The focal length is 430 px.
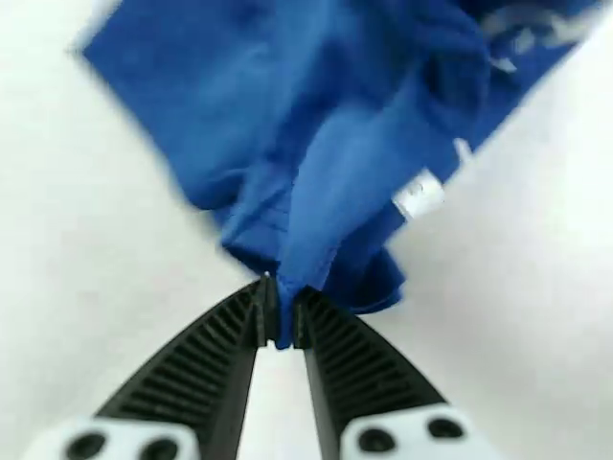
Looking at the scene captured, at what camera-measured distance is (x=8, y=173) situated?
0.807ft

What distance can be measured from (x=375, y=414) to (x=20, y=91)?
0.828ft

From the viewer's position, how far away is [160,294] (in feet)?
0.80

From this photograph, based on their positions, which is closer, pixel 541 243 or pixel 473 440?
pixel 473 440

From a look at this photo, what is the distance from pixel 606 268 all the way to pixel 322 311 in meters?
0.16

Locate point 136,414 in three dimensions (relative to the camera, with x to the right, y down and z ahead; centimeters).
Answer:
(-3.1, 3.4, 8.0)

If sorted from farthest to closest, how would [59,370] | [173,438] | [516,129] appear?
[59,370] > [516,129] > [173,438]

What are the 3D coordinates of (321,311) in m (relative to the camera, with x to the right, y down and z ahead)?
(0.004, 0.022, 0.116)

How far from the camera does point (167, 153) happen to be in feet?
0.72

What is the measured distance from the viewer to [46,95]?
9.17 inches

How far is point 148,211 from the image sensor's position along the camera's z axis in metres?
0.24

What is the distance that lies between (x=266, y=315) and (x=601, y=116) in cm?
17.6

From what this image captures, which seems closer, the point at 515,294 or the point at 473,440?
the point at 473,440

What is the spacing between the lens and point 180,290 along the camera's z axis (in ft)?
0.79

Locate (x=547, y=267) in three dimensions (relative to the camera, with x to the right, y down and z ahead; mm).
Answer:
(115, 18, 207)

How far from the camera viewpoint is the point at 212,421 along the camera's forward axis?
80 millimetres

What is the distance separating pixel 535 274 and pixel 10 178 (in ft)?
0.94

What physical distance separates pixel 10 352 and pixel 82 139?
0.468ft

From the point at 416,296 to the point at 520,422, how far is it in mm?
82

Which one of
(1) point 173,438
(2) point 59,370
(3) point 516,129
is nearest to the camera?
(1) point 173,438

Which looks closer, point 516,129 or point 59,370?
point 516,129

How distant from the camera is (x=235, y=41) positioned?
20.7cm

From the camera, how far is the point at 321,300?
120 millimetres
